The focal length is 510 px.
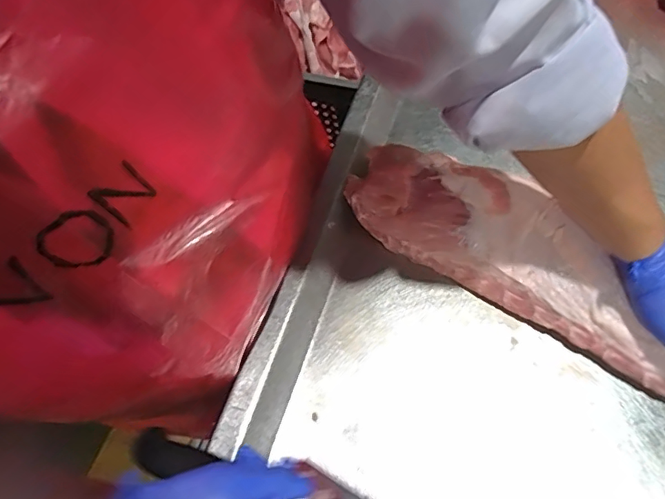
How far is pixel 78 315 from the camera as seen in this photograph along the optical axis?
278 millimetres

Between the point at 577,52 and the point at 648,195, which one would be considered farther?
the point at 648,195

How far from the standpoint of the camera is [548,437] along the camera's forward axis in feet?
1.48

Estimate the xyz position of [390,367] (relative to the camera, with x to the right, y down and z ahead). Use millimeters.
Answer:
(59, 118, 497)

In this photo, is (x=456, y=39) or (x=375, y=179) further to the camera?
(x=375, y=179)

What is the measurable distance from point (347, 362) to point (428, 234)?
15.1 cm

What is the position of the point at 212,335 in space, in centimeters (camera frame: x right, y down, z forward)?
(-8.5, 6.3, 38.0)

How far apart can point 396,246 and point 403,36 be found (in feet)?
0.89

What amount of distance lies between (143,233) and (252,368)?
233 millimetres

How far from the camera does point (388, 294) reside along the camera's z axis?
520 mm

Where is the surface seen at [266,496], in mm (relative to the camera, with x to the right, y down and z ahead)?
(-44, 171, 352)

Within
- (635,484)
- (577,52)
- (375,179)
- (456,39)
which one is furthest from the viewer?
(375,179)

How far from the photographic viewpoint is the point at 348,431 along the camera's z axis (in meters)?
0.47

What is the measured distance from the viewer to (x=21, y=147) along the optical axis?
0.21m

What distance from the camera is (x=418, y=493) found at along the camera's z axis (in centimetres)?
44.4

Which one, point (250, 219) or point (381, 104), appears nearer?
point (250, 219)

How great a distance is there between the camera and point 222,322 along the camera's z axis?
38.4 cm

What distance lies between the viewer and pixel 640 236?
38.3cm

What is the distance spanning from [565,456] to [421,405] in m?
0.14

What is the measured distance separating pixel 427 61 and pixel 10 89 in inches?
7.91

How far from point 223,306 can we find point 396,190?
0.21 meters

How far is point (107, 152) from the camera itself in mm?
238

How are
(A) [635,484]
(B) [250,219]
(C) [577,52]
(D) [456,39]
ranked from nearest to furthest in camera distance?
(D) [456,39] < (C) [577,52] < (B) [250,219] < (A) [635,484]
